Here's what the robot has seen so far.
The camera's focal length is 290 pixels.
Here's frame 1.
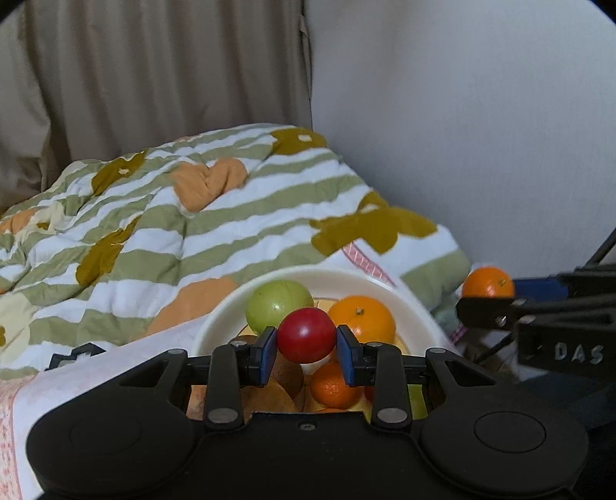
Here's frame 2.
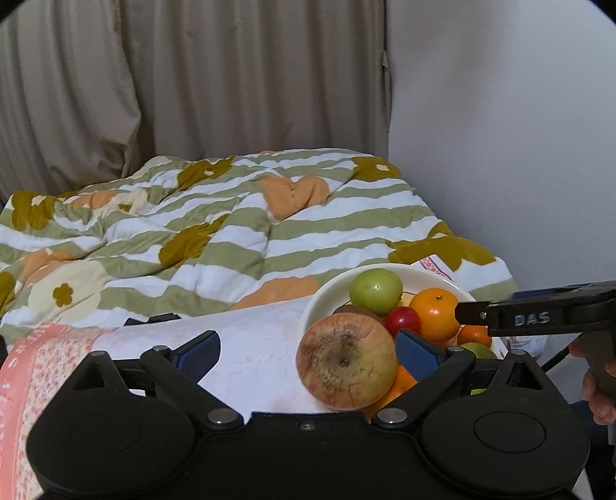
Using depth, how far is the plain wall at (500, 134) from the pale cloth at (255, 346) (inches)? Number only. 31.2
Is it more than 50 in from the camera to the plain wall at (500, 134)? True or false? False.
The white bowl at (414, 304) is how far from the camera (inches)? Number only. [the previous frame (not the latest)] 9.3
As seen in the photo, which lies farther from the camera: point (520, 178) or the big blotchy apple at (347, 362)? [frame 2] point (520, 178)
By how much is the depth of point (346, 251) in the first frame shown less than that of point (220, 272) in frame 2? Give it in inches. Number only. 9.0
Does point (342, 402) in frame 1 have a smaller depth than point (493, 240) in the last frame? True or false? True.
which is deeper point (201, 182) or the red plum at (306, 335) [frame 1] point (201, 182)
